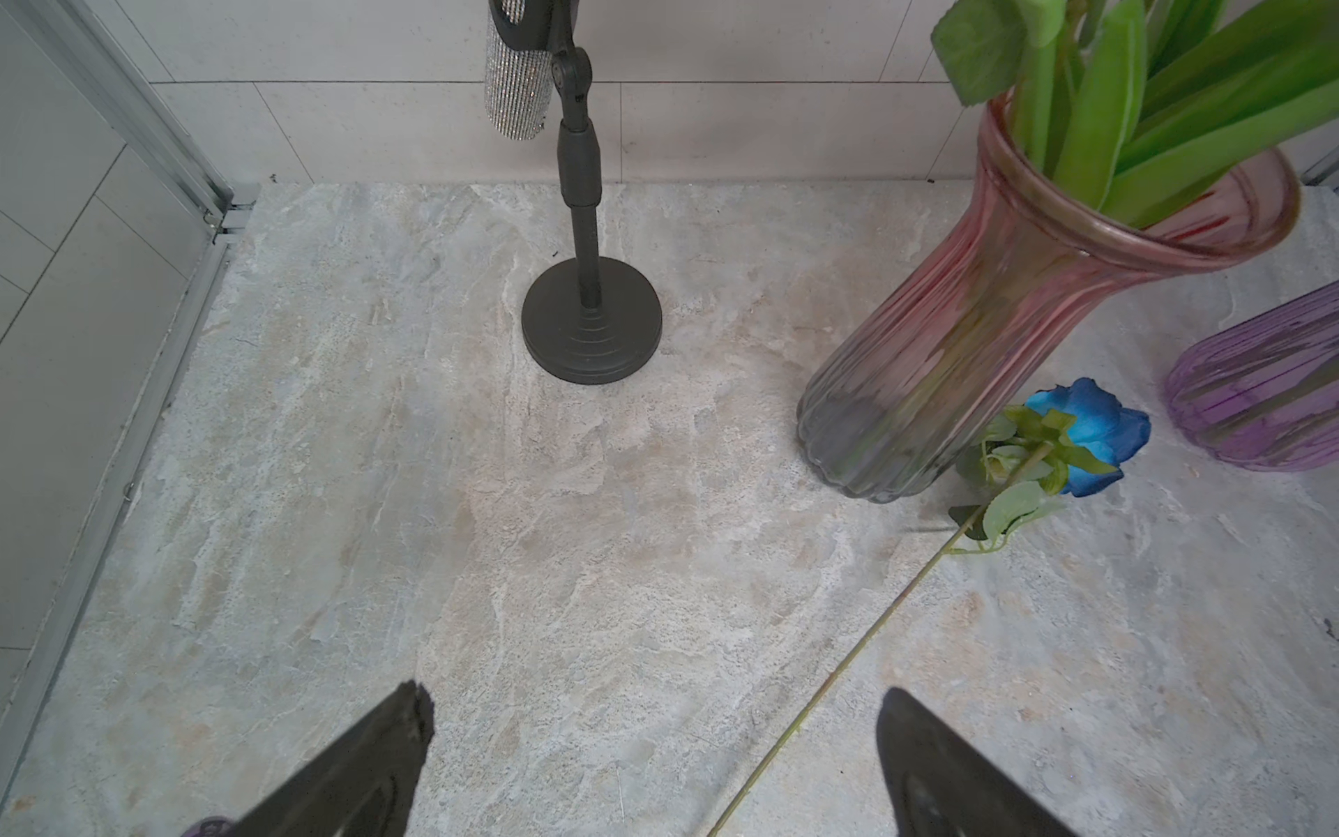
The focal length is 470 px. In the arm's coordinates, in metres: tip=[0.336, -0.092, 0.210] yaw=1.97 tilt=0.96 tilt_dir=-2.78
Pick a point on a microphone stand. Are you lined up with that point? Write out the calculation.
Microphone stand: pixel (591, 319)
Where the gripper would land if lowered vertically: (633, 700)
Error right in the image: about -0.040 m
Error up in the image: about 0.247 m
Image right, in the arm's axes = (cos(yaw), sin(yaw)) = (cos(1.97), sin(1.97)) = (-0.389, 0.921)
Image up, in the arm's axes = (-sin(yaw), cos(yaw)) = (-0.921, -0.389)
Move = error right * image right + error up * image up = -0.040 * (-0.389, 0.921) + 0.247 * (-0.921, -0.389) = (-0.212, -0.133) m
Goal = tip + move = (0.336, -0.092) + (-0.212, -0.133) = (0.124, -0.225) m
Length of the move = sqrt((-0.212)^2 + (-0.133)^2) = 0.250 m
Lined up (within 0.02 m)? 0.250 >= 0.02, so no
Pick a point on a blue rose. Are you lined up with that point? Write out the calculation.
Blue rose: pixel (1095, 435)
Where the gripper would land if lowered vertically: (633, 700)
Error right in the image: about 0.295 m
Error up in the image: about 0.141 m
Image right, in the arm's axes = (cos(yaw), sin(yaw)) = (cos(1.97), sin(1.97)) = (-0.389, 0.921)
Image up, in the arm's axes = (-sin(yaw), cos(yaw)) = (-0.921, -0.389)
Move = error right * image right + error up * image up = 0.295 * (-0.389, 0.921) + 0.141 * (-0.921, -0.389) = (-0.245, 0.217) m
Goal = tip + move = (0.336, -0.092) + (-0.245, 0.217) = (0.091, 0.125) m
Length of the move = sqrt((-0.245)^2 + 0.217^2) = 0.327 m
Lined up (within 0.02 m)? 0.327 >= 0.02, so no
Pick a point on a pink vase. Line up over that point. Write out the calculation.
Pink vase: pixel (1015, 304)
Where the gripper would land if lowered vertically: (633, 700)
Error right in the image: about 0.153 m
Error up in the image: about 0.135 m
Image right, in the arm's axes = (cos(yaw), sin(yaw)) = (cos(1.97), sin(1.97)) = (-0.389, 0.921)
Image up, in the arm's axes = (-sin(yaw), cos(yaw)) = (-0.921, -0.389)
Move = error right * image right + error up * image up = 0.153 * (-0.389, 0.921) + 0.135 * (-0.921, -0.389) = (-0.184, 0.088) m
Goal = tip + move = (0.336, -0.092) + (-0.184, 0.088) = (0.152, -0.004) m
Length of the move = sqrt((-0.184)^2 + 0.088^2) = 0.204 m
Lined up before the move (within 0.02 m)? 0.204 >= 0.02, so no
